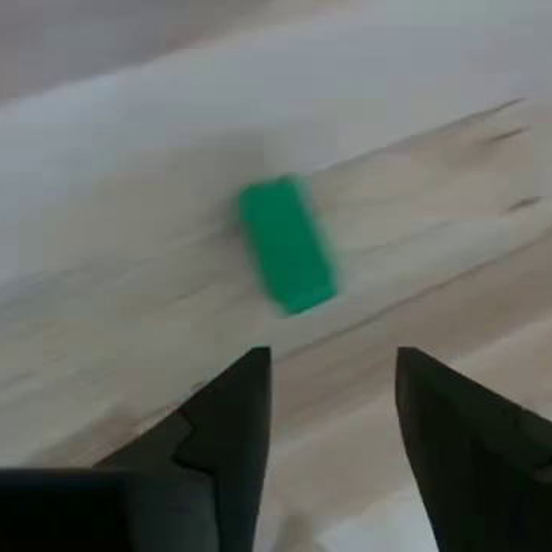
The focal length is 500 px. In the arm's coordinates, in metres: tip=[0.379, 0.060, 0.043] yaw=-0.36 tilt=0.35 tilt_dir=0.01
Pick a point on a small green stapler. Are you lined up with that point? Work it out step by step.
Small green stapler: pixel (289, 247)
Where the gripper would land: (268, 303)
Error right in the picture ≈ 0.001 m
Error up in the picture ≈ 0.021 m
Picture right, in the arm's axes = (cos(yaw), sin(yaw)) = (cos(-0.36), sin(-0.36)) = (0.936, -0.352)
Picture up, in the arm's axes = (-sin(yaw), cos(yaw)) = (0.352, 0.936)
Move = error right × picture right + error up × picture up = 0.001 × (0.936, -0.352) + 0.021 × (0.352, 0.936) = (0.008, 0.019) m
Goal = tip + move = (0.379, 0.060) + (0.008, 0.019) = (0.387, 0.079) m
Length of the move = √(0.008² + 0.019²) = 0.021 m
Lined up (within 0.02 m)? 0.021 ≥ 0.02, so no
